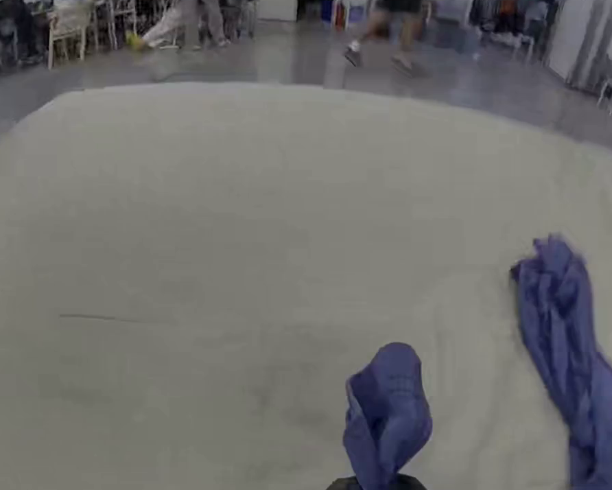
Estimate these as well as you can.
Going by depth from the camera, is pixel (517, 455) the nearer one relative to pixel (547, 88)?
Answer: Yep
Tell me the distance from the camera to pixel (300, 386). (Unit: inches) Round it. Leave out the unit.
Answer: 14
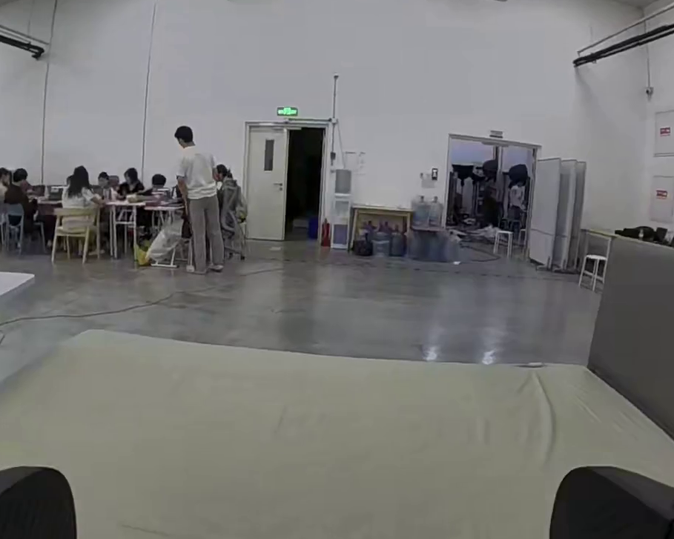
Going by depth from the camera, is pixel (592, 371) the nearer one relative to pixel (473, 87)?
Answer: Yep
Tell me the distance from the camera to pixel (480, 288). (Unit: inches) Round it. Leave out the unit.
Answer: 192
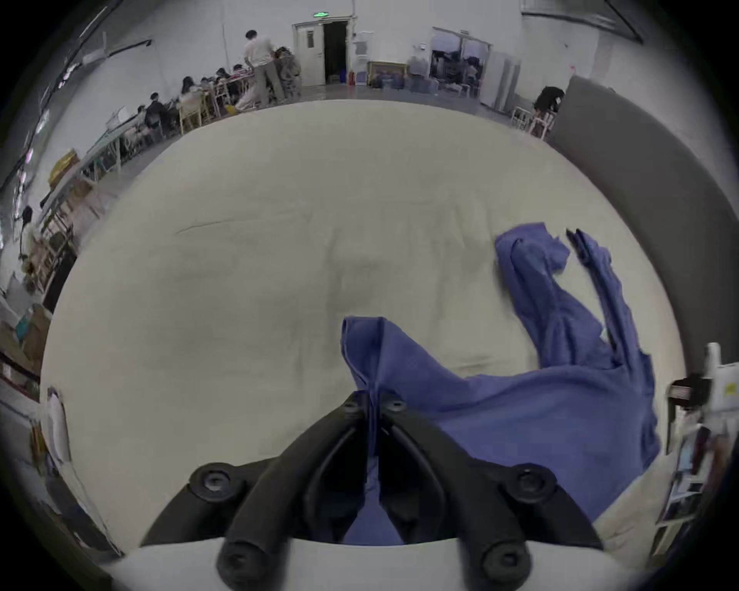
Tell me the distance from the camera to pixel (297, 123). (Unit: inches) Round it. Leave out the unit.
Answer: 21
